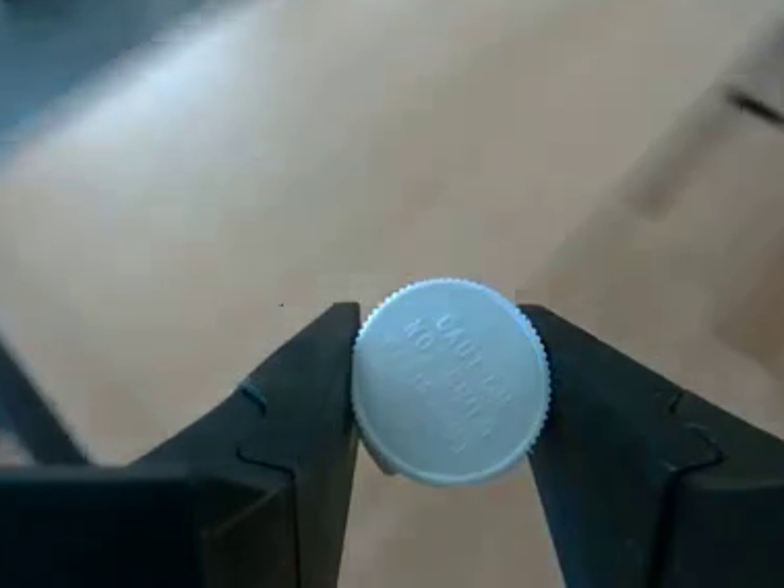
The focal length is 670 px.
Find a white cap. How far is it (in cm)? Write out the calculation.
Location: (449, 377)
Edges: (450, 280), (450, 485)
Span in the image = 485 - 280 = 205 px
Physical span ≈ 2.6 cm
Depth = focal length · physical span / span in the image = 670 · 2.6 / 205 = 8.5 cm
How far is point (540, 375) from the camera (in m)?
0.087
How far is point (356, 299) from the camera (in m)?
0.213
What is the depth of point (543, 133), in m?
0.246
